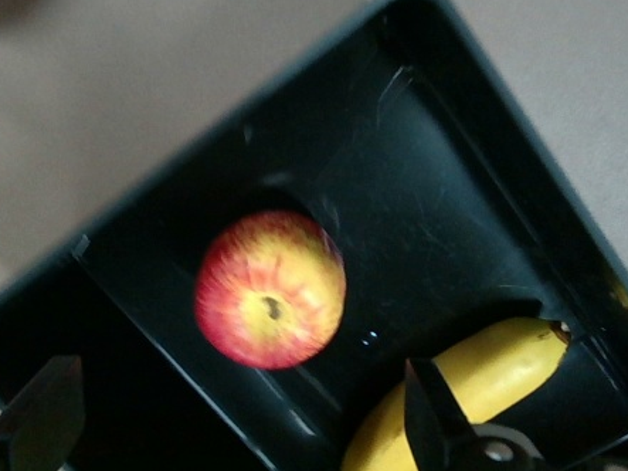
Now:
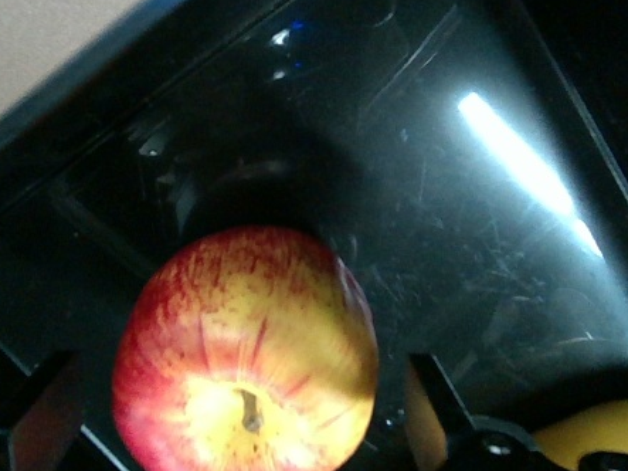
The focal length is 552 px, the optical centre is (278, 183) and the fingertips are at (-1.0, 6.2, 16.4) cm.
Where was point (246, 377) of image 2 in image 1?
[271, 288]
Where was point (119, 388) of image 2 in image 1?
[200, 296]
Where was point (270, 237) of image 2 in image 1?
[281, 215]
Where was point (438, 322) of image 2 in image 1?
[390, 271]
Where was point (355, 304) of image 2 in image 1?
[331, 253]
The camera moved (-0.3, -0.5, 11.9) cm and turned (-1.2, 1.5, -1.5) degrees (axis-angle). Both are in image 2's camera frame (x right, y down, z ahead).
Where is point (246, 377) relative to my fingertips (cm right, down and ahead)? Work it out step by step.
In image 1: (271, 288)
Lens distortion: small
Without the rotation = (271, 288) rotated by (1.2, -1.5, 1.5) degrees = (254, 276)
Disparity in y = 276 - 377 = -101 px
Pixels from centre = 276 - 183 = 93 px
Depth = (focal length * move down - pixels from centre * move ahead) / disparity = (552 * (-0.5) - 93 * 11.9) / (-101) = (-276 - 1106.7) / (-101) = -1382.7 / (-101) = 13.7 cm
Right of the camera = (x - centre x) * depth / focal length = (246 - 278) * 13.7 / 552 = -0.8 cm
Down from the camera = (y - centre y) * depth / focal length = (377 - 183) * 13.7 / 552 = 4.8 cm
From the fingertips = (right, down, depth) - fingertips = (-0.8, 4.8, 13.7) - (-1.0, 6.2, 16.4) = (0.2, -1.4, -2.7) cm
If I closed now, would that point be between the fingertips? maybe
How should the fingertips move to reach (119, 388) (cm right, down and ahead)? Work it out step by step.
In image 1: (200, 296)
Lens distortion: small
Without the rotation = (200, 296) rotated by (1.2, -1.5, 1.5) degrees = (183, 282)
Disparity in y = 282 - 388 = -106 px
Pixels from centre = 282 - 183 = 99 px
Depth = (focal length * move down - pixels from centre * move ahead) / disparity = (552 * (-0.5) - 99 * 11.9) / (-106) = (-276 - 1178.1) / (-106) = -1454.1 / (-106) = 13.7 cm
Right of the camera = (x - centre x) * depth / focal length = (119 - 278) * 13.7 / 552 = -3.9 cm
Down from the camera = (y - centre y) * depth / focal length = (388 - 183) * 13.7 / 552 = 5.1 cm
From the fingertips = (right, down, depth) - fingertips = (-3.9, 5.1, 13.7) - (-1.0, 6.2, 16.4) = (-2.9, -1.1, -2.7) cm
If I closed now, would that point be between the fingertips? maybe
